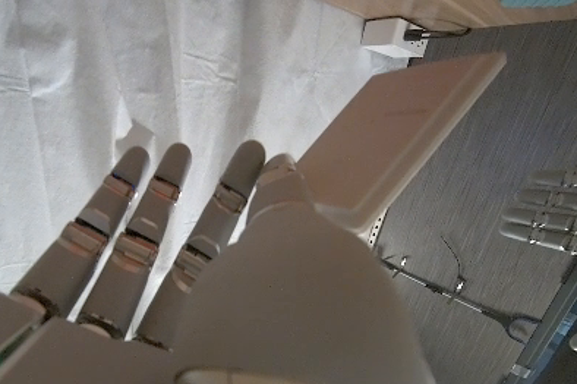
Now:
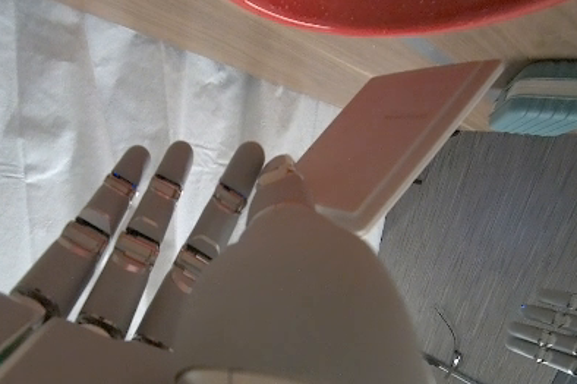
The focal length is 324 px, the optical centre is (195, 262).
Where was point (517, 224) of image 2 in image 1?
[530, 143]
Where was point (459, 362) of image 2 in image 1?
[462, 288]
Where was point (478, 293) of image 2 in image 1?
[485, 218]
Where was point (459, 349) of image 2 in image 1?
[463, 275]
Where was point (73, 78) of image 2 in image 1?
out of view
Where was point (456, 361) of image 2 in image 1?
[459, 286]
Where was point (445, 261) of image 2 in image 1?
[453, 188]
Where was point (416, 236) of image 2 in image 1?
[424, 164]
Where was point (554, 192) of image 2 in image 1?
[571, 105]
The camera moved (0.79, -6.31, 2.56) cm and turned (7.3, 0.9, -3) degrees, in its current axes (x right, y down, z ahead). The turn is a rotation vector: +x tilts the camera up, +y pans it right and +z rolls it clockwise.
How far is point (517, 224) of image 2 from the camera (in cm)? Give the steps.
Same point in image 1: (530, 143)
Lens distortion: small, but non-square pixels can throw off triangulation
Depth by eye ≈ 149.2 cm
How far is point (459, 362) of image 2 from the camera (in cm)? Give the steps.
Same point in image 1: (462, 288)
Lens distortion: small, but non-square pixels can throw off triangulation
Depth by eye ≈ 166.9 cm
